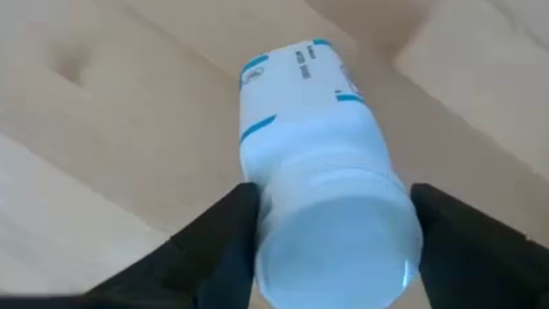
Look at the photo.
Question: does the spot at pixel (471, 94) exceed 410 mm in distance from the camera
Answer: No

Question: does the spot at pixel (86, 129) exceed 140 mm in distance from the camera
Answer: Yes

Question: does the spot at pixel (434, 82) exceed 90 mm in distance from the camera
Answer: Yes

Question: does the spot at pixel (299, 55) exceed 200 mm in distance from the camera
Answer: No

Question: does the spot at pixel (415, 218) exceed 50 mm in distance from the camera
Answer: Yes

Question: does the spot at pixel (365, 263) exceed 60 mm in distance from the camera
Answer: Yes

